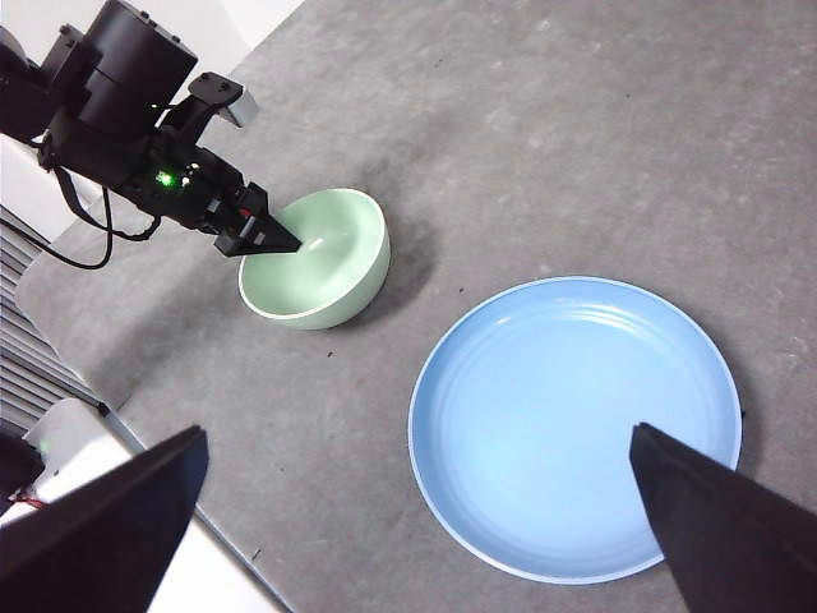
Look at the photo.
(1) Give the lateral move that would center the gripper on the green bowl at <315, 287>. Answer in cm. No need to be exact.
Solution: 9 cm left
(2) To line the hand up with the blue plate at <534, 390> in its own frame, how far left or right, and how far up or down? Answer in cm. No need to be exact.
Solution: 8 cm right and 12 cm down
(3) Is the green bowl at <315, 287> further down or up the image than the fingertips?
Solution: up
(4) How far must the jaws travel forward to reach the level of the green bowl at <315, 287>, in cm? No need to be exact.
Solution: 39 cm
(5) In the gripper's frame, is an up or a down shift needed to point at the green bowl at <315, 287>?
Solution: down
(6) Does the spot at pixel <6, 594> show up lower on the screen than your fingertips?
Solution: yes
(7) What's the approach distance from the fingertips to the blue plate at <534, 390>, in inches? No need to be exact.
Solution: 9 in
